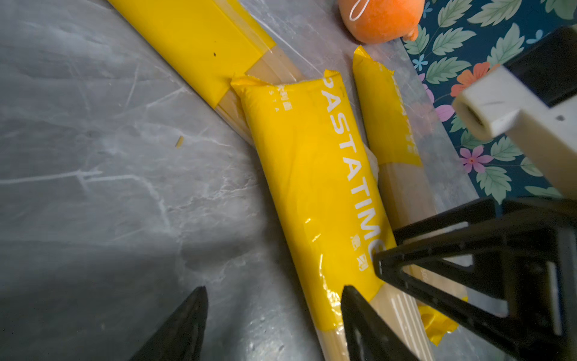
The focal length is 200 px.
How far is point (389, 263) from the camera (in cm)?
12.7
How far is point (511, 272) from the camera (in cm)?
9.2
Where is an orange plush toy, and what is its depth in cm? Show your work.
Pixel: (377, 20)
Opposite edges: (344, 21), (418, 21)
Apparent size = 418 − 344 = 74 px
Physical size ≈ 9.6 cm
Depth = focal length × physical size ÷ apparent size = 200 × 9.6 ÷ 74 = 25.9 cm
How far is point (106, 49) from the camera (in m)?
0.122
